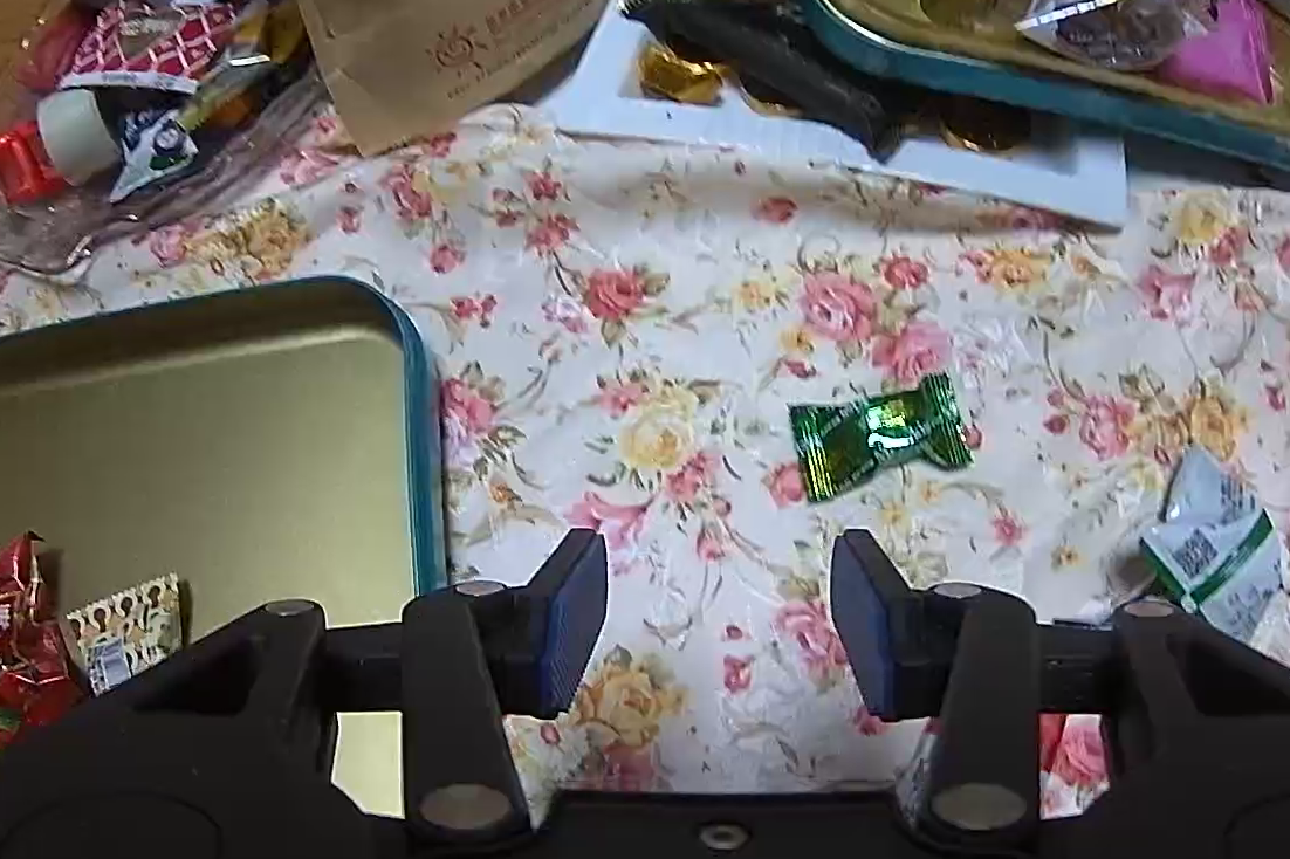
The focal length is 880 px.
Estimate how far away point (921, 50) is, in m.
0.297
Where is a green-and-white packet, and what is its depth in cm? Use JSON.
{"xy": [1212, 549], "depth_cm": 23.4}
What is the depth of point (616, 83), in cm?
34.4
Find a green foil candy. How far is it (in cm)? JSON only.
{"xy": [880, 431], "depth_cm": 27.3}
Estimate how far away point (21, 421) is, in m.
0.285
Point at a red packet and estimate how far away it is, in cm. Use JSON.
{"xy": [4, 643], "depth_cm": 21.9}
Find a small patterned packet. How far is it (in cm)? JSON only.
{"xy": [127, 625], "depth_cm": 23.7}
